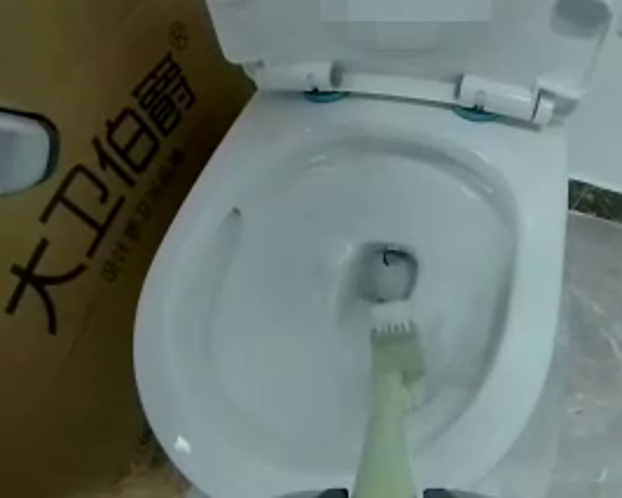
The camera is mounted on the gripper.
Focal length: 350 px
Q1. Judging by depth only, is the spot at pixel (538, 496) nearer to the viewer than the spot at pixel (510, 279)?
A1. no

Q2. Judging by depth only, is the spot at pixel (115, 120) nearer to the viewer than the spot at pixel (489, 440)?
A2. no

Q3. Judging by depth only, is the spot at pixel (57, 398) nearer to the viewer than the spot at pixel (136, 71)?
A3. yes

